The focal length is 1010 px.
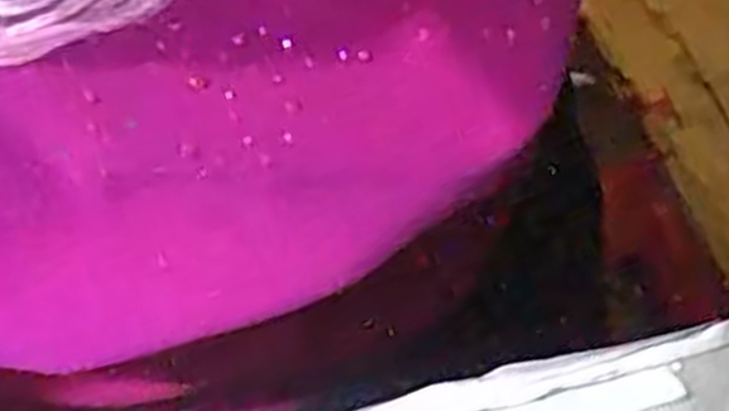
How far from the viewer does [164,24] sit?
0.237 metres

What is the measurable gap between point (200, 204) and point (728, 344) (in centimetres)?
14.3

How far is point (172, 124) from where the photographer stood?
9.79 inches

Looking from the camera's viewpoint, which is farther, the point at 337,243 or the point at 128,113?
the point at 337,243

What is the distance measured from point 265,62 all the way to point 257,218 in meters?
0.045

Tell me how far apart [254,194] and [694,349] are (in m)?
0.123

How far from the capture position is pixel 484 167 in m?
0.259

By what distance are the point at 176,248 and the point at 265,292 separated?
3.1 cm

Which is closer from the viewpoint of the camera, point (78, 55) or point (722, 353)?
point (78, 55)

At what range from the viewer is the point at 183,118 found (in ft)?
0.814

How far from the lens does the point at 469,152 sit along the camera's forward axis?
10.02 inches

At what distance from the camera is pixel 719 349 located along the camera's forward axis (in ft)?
0.862

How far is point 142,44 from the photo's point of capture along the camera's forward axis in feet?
0.783

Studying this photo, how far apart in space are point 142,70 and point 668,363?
153mm

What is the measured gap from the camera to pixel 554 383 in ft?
0.860

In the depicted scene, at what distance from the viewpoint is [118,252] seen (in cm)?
27.2

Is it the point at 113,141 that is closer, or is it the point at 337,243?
the point at 113,141

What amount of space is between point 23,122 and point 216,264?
0.213 feet

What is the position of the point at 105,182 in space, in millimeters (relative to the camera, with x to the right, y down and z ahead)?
(-65, -6, 256)

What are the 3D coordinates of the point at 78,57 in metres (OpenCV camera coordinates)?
(-0.066, -0.034, 0.237)

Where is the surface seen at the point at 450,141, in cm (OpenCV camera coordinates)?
(2.1, -1.6, 25.1)
